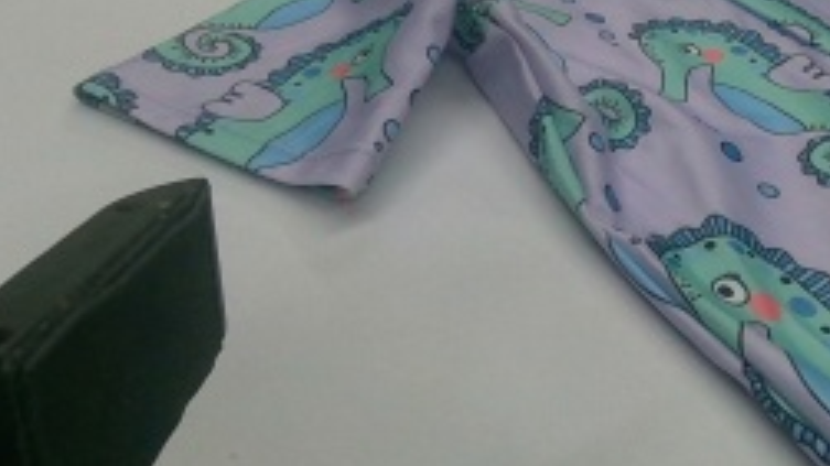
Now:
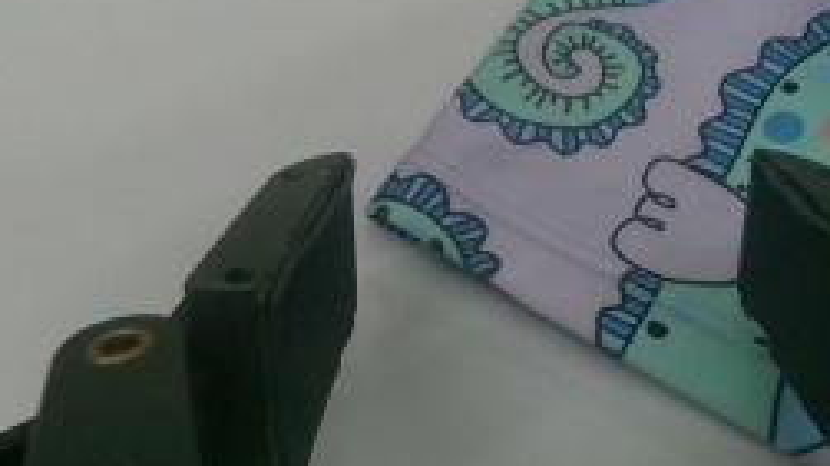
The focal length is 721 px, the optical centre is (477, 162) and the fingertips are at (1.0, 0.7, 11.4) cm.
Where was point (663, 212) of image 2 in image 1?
[235, 99]
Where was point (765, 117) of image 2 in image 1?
[305, 70]
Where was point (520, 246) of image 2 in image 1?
[151, 104]
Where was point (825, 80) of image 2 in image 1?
[339, 54]
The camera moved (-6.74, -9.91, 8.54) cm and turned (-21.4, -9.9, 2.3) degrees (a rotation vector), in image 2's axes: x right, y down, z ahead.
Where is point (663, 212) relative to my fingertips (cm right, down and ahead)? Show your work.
Match in image 1: (235, 99)
Lens distortion: small
With the camera's turn undone = (235, 99) rotated by (21.4, 9.9, -2.3) degrees = (342, -178)
Parallax in y = -178 - 212 = -390 px
Pixels from centre = -178 - 162 = -340 px
Depth = (focal length * move down - pixels from centre * move ahead) / parallax = (721 * (-9.91) - (-340) * 8.54) / (-390) = (-7145.11 - (-2903.6)) / (-390) = -4241.51 / (-390) = 10.9 cm
Right of the camera = (x - centre x) * depth / focal length = (663 - 477) * 10.9 / 721 = 2.8 cm
Down from the camera = (y - centre y) * depth / focal length = (212 - 162) * 10.9 / 721 = 0.8 cm
Offset = (right, down, depth) - fingertips = (2.8, 0.8, 10.9) - (1.0, 0.7, 11.4) = (1.8, 0.1, -0.5) cm
Would closing now pinch that exact spot? yes
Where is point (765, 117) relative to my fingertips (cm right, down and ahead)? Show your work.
Match in image 1: (305, 70)
Lens distortion: small
With the camera's turn undone = (305, 70) rotated by (21.4, 9.9, -2.3) degrees = (411, -220)
Parallax in x = 411 - 765 = -354 px
Pixels from centre = 411 - 477 = -66 px
Depth = (focal length * move right - pixels from centre * move ahead) / parallax = (721 * (-6.74) - (-66) * 8.54) / (-354) = (-4859.54 - (-563.64)) / (-354) = -4295.9 / (-354) = 12.1 cm
Right of the camera = (x - centre x) * depth / focal length = (765 - 477) * 12.1 / 721 = 4.8 cm
Down from the camera = (y - centre y) * depth / focal length = (117 - 162) * 12.1 / 721 = -0.8 cm
Offset = (right, down, depth) - fingertips = (4.8, -0.8, 12.1) - (1.0, 0.7, 11.4) = (3.8, -1.5, 0.7) cm
Would closing now pinch that exact spot? maybe
